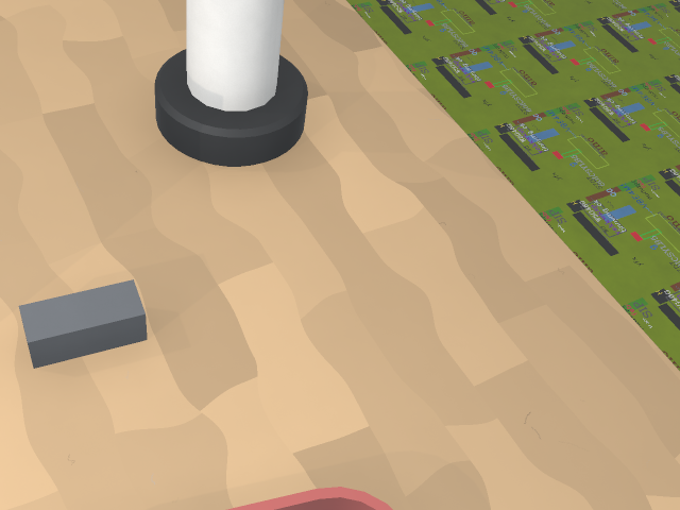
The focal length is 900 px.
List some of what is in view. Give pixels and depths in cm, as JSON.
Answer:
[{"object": "block", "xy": [83, 323], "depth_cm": 50.6}]

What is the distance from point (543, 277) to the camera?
0.607m

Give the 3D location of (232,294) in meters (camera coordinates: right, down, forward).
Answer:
(-0.068, 0.025, 0.565)

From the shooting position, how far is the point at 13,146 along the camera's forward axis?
24.78 inches

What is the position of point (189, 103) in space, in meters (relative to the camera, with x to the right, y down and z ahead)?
(-0.106, -0.106, 0.629)

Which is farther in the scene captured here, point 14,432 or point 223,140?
point 223,140

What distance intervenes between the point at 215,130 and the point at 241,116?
0.076ft

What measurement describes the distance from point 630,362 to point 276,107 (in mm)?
296

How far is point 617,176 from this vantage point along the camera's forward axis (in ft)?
6.994

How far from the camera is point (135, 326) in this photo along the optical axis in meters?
0.520

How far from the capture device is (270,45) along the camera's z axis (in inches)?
23.72

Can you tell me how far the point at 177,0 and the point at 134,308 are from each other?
1.174 feet

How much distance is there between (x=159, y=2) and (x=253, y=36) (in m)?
0.217

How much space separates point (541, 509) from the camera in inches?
19.35

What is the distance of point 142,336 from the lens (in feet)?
1.738

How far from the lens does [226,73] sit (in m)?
0.605

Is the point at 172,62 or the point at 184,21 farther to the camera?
the point at 184,21

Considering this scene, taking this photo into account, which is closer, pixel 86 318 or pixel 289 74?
pixel 86 318
